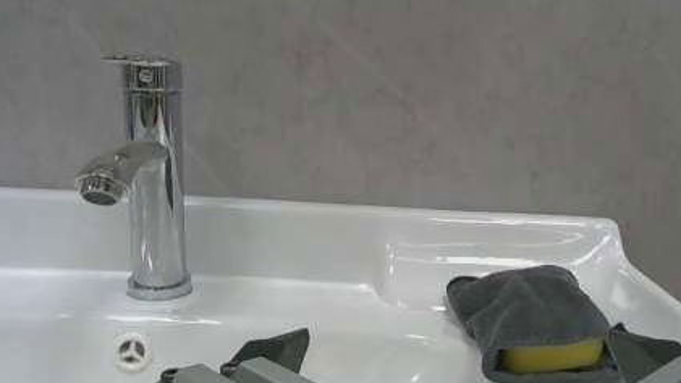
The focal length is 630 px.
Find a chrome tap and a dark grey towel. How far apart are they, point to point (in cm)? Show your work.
Chrome tap: at (143, 168), depth ≈ 44.8 cm
Dark grey towel: at (531, 306), depth ≈ 44.2 cm
Offset in the image plane ≈ 29.2 cm
Depth offset = 44.8 - 44.2 = 0.6 cm
Total distance = sqrt(offset in the image plane^2 + depth offset^2) = sqrt(29.2^2 + 0.6^2) = 29.2 cm
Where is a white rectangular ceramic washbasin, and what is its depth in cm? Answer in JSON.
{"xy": [36, 349], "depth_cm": 46.8}
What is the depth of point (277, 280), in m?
0.570
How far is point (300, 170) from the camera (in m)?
0.586
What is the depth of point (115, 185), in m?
0.399
